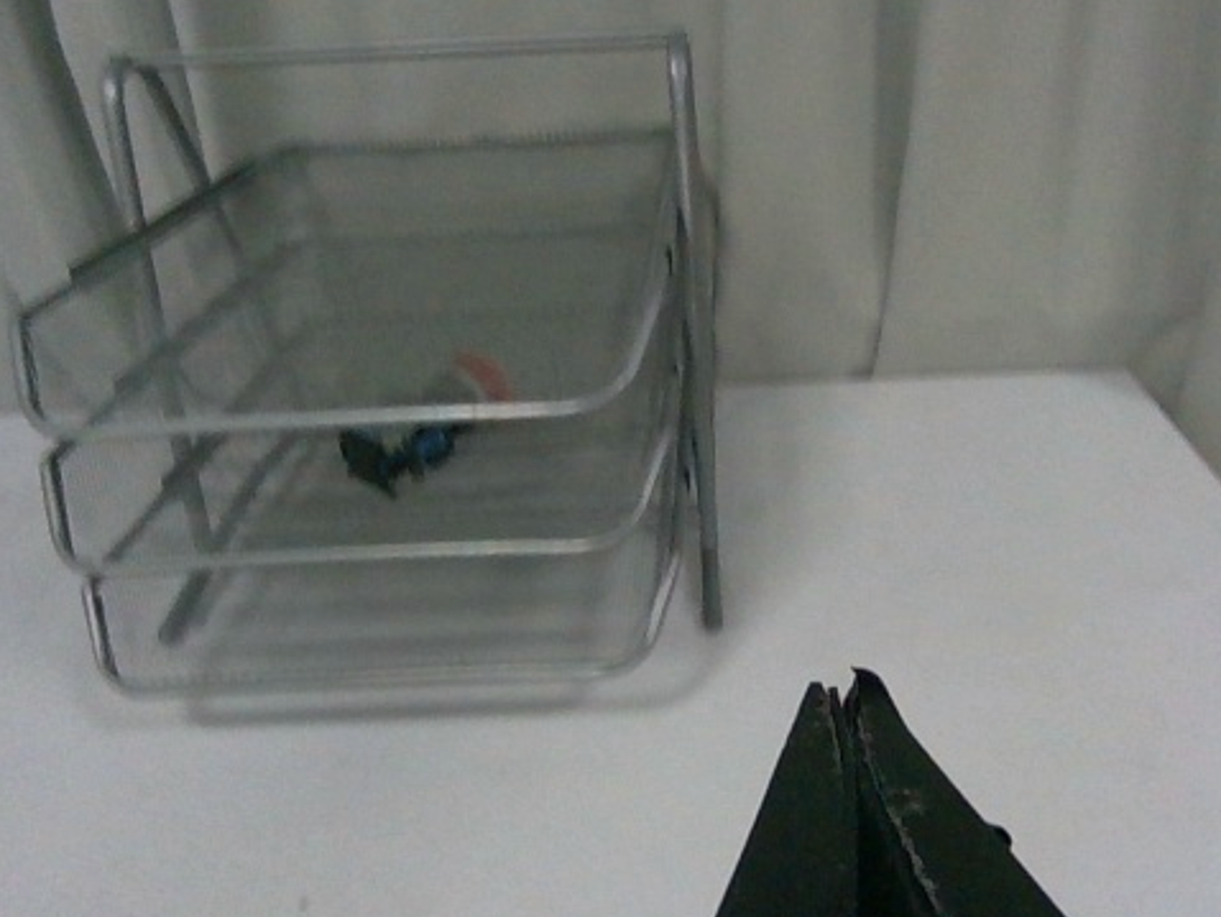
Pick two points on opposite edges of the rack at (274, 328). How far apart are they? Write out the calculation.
Real size: about 29.9 cm
Edge pixels: (19, 378), (711, 353)
Size in pixels = sqrt((711 - 19)^2 + (378 - 353)^2) = 692 px
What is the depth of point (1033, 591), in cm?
53.7
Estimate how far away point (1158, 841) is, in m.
0.400
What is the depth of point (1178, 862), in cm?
39.2
